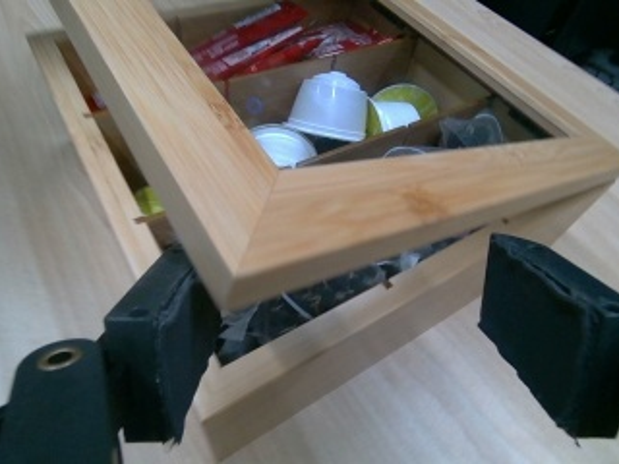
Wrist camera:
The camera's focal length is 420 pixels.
* **depth reading for the cup at 327,115:** 22.8 cm
* **the cup at 327,115 width estimate:** 4.0 cm
